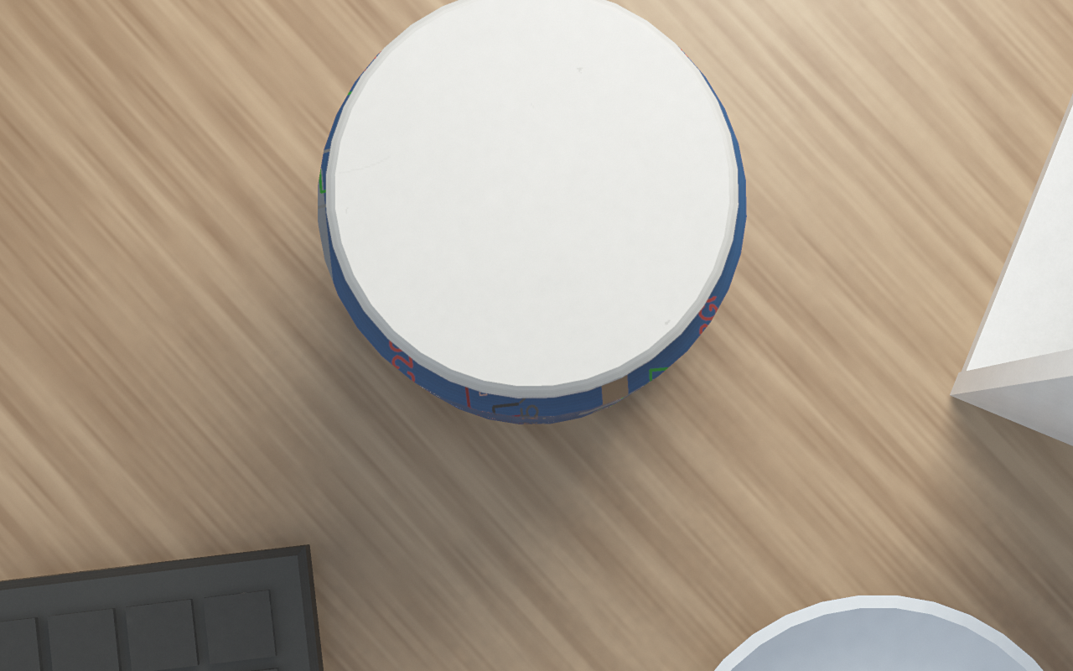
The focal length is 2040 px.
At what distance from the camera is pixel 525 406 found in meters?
0.418

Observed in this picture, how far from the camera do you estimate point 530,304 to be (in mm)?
401

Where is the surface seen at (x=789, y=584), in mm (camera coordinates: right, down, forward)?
(64, 62, 512)

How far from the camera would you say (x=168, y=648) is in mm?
494

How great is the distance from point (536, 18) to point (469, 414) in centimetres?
13.8

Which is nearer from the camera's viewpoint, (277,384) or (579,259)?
(579,259)

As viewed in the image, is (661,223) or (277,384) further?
(277,384)

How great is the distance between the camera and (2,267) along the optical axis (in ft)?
1.694

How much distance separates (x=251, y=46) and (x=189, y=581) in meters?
0.136

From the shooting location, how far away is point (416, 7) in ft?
1.708

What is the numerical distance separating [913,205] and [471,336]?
0.535ft

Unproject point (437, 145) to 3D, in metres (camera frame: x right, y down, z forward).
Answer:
(-0.020, -0.038, 0.403)

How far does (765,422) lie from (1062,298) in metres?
0.080

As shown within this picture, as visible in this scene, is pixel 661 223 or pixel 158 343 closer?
pixel 661 223

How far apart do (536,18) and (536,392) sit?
0.244ft

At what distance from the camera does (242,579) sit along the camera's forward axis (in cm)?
49.8

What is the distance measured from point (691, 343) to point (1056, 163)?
142 millimetres

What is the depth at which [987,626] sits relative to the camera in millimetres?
484

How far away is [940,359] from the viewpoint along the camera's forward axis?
1.691 ft

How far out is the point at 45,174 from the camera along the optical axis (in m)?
0.518

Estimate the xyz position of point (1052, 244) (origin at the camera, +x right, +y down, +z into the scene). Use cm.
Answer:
(12.9, -2.3, 51.1)
